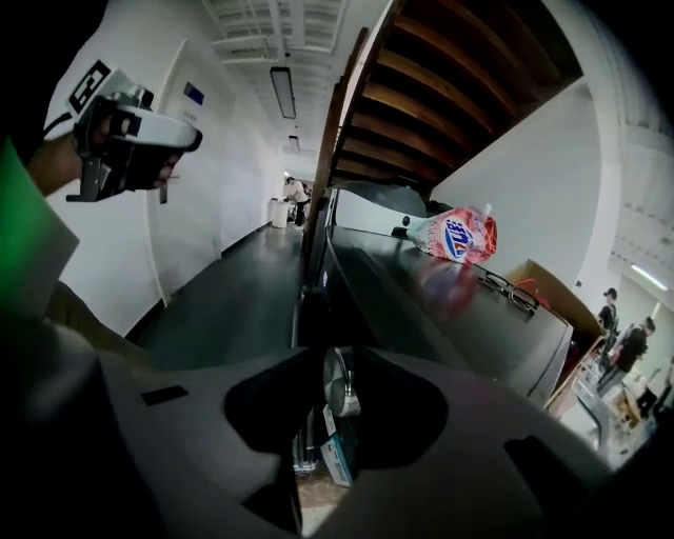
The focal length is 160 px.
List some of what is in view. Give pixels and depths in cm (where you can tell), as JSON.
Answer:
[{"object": "red-and-white pouch", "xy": [455, 237], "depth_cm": 39.2}, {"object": "wooden staircase", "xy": [463, 75]}]

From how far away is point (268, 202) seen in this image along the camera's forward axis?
4030 millimetres

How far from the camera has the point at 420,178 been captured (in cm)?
161.5

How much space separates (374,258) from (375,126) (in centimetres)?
145.0

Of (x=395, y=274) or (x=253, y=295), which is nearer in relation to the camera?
(x=395, y=274)

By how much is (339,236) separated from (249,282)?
1.592 m

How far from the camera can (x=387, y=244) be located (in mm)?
434

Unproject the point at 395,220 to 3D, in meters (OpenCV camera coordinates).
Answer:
(0.278, -0.243, 0.732)

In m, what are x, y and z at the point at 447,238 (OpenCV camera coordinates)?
(0.315, -0.093, 0.405)

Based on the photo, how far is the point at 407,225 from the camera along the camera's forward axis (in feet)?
2.507

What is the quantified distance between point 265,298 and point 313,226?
0.976m

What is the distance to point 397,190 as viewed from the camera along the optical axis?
0.698 meters

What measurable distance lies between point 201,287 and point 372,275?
1819mm

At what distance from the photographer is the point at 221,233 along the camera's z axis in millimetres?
1890

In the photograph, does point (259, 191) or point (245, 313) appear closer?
point (245, 313)

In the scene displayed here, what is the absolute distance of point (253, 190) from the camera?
2.779 metres

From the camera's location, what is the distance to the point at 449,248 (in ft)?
1.335
